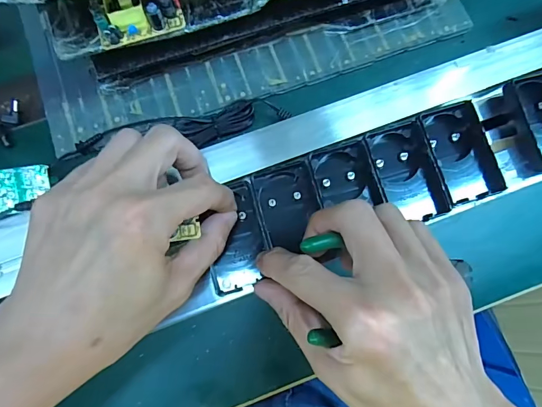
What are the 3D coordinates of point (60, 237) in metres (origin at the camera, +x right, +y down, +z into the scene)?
(-0.104, 0.017, 0.185)

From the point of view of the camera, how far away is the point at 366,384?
188 mm

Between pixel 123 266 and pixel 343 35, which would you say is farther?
pixel 343 35

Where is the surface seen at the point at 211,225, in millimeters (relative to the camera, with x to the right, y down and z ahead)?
(-39, 14, 242)

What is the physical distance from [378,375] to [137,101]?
0.292 meters

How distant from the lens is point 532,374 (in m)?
0.508

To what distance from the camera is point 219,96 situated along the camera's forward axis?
0.340 meters

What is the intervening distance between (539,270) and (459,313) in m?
0.192

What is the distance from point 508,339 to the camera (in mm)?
531

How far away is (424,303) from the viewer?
184 millimetres

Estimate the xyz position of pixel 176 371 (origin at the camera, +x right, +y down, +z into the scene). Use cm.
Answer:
(-7.9, 14.0, 31.6)

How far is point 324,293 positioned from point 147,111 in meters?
0.240

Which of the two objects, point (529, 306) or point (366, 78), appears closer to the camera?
point (366, 78)

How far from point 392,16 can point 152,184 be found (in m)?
0.281

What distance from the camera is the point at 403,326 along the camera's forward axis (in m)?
0.179

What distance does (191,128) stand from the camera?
1.083 ft

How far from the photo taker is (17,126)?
1.112 ft

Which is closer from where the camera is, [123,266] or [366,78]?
[123,266]

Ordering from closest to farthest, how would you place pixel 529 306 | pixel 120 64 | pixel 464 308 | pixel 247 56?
pixel 464 308, pixel 120 64, pixel 247 56, pixel 529 306

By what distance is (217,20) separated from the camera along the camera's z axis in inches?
11.30

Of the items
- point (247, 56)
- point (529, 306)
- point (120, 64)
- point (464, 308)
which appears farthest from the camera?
point (529, 306)

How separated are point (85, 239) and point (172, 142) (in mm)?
71

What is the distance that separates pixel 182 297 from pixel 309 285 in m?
0.075
